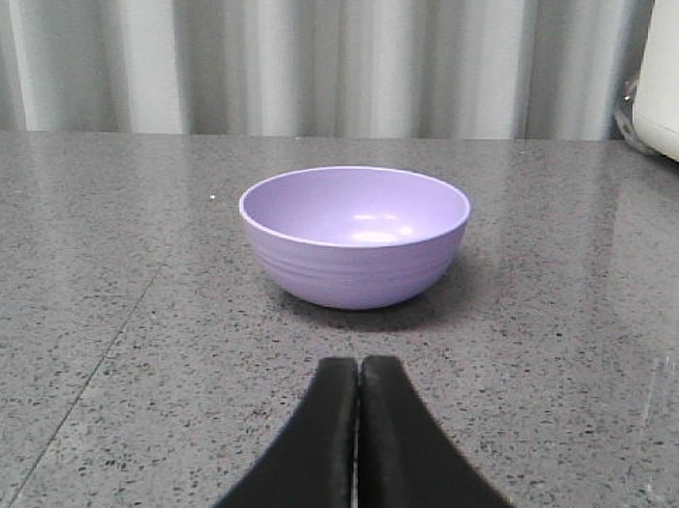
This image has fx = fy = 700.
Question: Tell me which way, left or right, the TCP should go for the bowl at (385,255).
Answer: right

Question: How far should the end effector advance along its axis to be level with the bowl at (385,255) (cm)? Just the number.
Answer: 21.7

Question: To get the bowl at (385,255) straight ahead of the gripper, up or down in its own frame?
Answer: down

